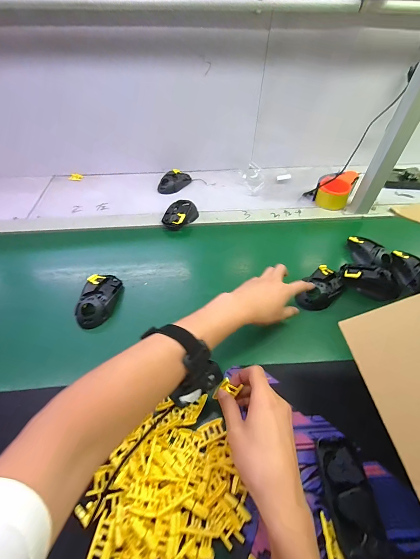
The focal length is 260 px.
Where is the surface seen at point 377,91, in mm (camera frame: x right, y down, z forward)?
(402, -451, 621)

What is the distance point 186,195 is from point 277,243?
325 millimetres

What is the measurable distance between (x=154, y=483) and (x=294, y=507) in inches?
6.43

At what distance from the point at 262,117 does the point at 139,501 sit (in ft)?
2.957

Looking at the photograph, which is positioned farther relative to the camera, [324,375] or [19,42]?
[19,42]

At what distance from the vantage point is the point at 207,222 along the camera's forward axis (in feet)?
2.260

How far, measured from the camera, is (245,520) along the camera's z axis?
0.972 ft

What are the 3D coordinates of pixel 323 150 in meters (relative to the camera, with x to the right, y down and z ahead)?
(0.327, -0.373, 0.749)

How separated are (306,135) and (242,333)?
627mm

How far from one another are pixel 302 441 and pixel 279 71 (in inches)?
32.94

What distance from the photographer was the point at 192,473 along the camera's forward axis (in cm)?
32.1

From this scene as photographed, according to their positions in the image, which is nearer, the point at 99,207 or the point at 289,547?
the point at 289,547

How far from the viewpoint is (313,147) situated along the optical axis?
759 millimetres

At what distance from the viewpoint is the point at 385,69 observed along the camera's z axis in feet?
1.944

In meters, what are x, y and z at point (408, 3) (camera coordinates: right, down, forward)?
(0.424, -0.590, 0.554)

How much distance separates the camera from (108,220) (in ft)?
2.323

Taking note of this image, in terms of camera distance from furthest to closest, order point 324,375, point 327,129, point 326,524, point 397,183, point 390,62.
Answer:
point 397,183, point 327,129, point 390,62, point 324,375, point 326,524

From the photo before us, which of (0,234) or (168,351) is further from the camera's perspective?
(0,234)

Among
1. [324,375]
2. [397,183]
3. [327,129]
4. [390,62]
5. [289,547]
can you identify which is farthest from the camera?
[397,183]

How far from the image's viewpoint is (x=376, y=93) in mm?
625

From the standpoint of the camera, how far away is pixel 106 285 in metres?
0.508

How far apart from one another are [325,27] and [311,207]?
0.402 meters

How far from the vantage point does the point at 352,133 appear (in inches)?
27.31
